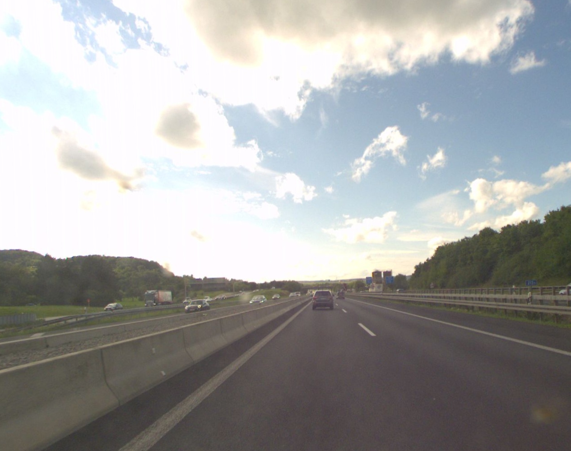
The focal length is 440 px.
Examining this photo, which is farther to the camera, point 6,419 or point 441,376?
point 441,376

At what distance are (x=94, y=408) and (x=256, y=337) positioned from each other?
9.89m

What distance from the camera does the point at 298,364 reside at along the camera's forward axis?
29.2ft

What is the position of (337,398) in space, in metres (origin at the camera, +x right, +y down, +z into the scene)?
(0.76, 2.45, 5.96)

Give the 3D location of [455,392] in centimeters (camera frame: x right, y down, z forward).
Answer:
(251, 241, 601)

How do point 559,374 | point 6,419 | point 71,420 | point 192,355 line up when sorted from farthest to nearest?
point 192,355 > point 559,374 > point 71,420 > point 6,419

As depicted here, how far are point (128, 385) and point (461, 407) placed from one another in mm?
4731

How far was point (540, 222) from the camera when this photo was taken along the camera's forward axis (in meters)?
74.7

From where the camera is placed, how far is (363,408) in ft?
17.7

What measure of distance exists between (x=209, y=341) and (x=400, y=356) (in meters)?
4.92

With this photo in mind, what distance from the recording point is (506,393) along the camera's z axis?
5831 mm

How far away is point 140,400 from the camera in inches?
248

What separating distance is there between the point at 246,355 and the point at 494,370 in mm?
5700

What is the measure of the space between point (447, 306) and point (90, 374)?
32.7m

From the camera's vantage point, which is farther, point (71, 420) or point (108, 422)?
point (108, 422)

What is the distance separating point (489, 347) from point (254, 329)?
969cm

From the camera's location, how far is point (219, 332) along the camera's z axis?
12475mm

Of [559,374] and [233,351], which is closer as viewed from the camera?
[559,374]

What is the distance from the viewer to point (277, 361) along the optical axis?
9481 mm

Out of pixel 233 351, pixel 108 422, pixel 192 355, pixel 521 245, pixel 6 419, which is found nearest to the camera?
pixel 6 419

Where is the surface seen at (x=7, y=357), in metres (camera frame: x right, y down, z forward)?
(-4.52, 2.17, 7.29)

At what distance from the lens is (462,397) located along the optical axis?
5.76 meters

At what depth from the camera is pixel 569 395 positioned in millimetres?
5582
